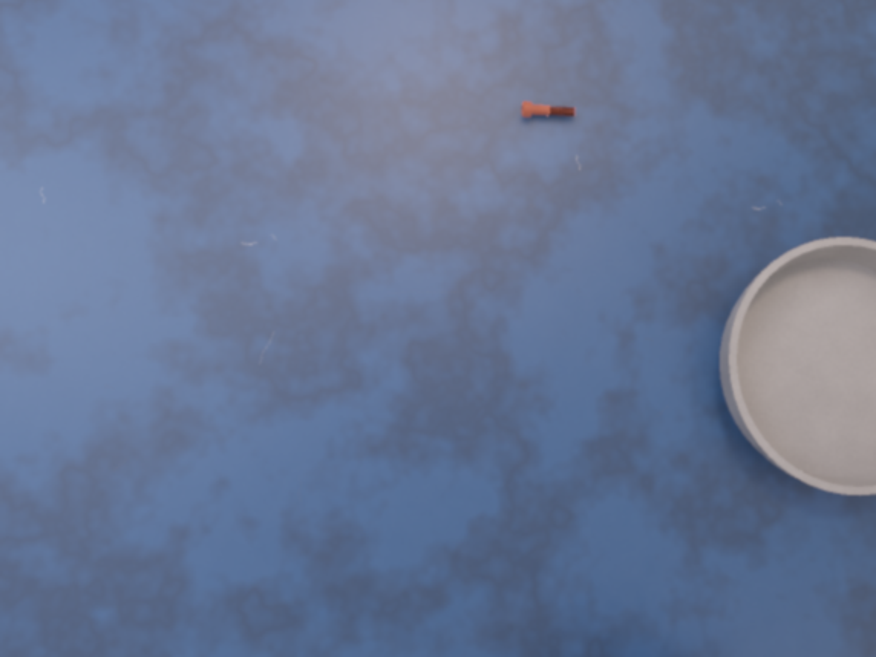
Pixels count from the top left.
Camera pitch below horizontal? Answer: 83 degrees
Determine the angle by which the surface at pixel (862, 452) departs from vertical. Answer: 90 degrees
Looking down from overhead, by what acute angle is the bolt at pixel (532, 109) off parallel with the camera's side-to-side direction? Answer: 1 degree
